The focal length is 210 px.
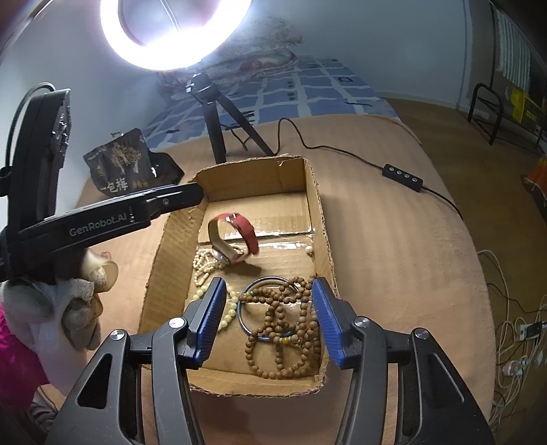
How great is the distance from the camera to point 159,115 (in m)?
0.869

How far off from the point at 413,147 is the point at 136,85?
1.132 metres

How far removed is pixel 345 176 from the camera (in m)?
0.308

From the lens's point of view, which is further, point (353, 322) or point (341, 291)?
point (341, 291)

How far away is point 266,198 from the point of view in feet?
1.003

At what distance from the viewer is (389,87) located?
1.113 m

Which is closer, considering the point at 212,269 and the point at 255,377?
the point at 255,377

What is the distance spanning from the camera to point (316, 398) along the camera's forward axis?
0.482ft

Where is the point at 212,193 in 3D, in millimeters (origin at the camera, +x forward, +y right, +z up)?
(313, -87, 52)

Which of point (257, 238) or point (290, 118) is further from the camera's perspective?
point (290, 118)

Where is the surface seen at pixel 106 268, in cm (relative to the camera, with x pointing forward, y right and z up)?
(11.5, -11.7, -2.9)

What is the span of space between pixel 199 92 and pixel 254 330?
0.316 meters

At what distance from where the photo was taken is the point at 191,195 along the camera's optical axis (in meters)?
0.156

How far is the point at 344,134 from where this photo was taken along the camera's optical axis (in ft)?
1.250

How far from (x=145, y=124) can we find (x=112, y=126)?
0.219 m

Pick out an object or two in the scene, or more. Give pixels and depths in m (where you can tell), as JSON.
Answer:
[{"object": "box floor", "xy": [259, 205], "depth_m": 0.298}, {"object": "blue bangle", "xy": [245, 318]}, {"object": "brown bead string", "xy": [283, 329]}, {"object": "watch", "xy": [236, 239]}, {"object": "white necklace", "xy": [201, 263]}]

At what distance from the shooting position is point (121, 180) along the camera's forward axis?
35.7cm

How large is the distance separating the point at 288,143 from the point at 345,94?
380 millimetres
